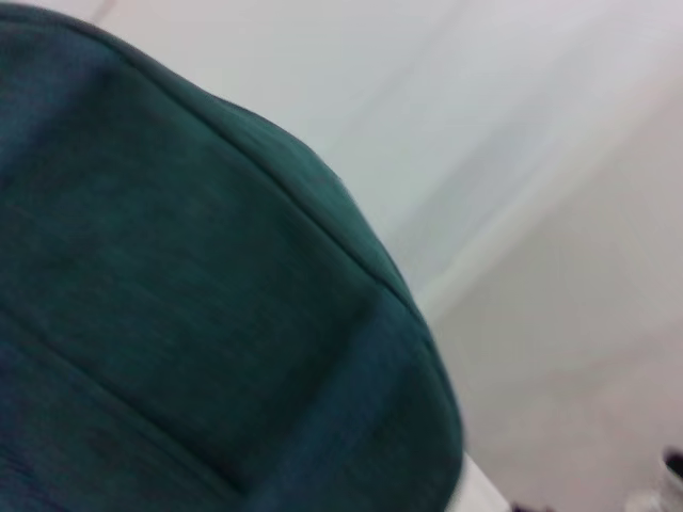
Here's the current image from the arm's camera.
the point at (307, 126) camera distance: 708 mm
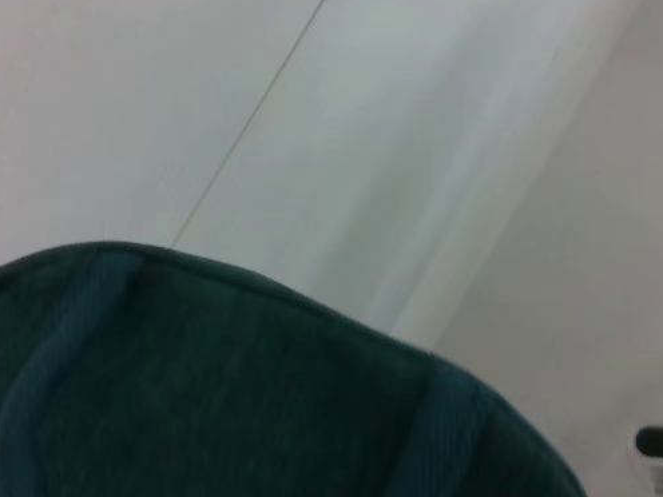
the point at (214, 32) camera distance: 599 mm
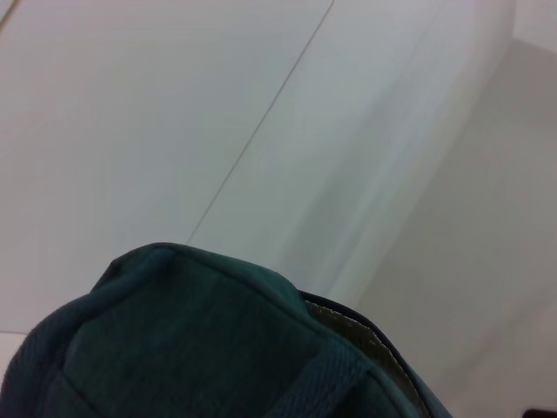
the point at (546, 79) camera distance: 1537 mm
